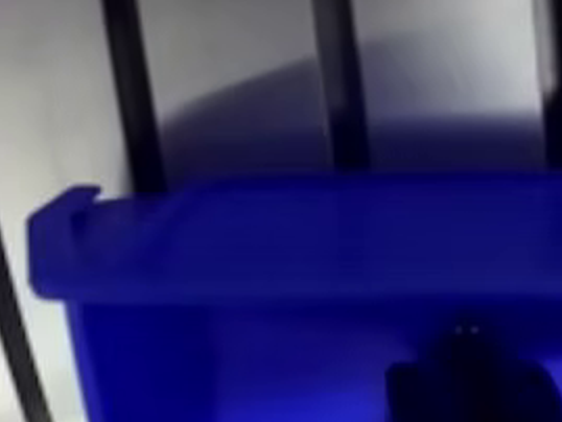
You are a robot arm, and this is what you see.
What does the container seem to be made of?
Plastic
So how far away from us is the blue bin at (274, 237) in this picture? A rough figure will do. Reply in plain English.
Estimated at 14 cm.
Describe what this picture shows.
A blurry close-up of a blue plastic-looking bin with a thick rim, with several black bars and a pale surface behind it and a dark shape at the lower right.
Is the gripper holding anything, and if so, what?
Nothing that can be seen
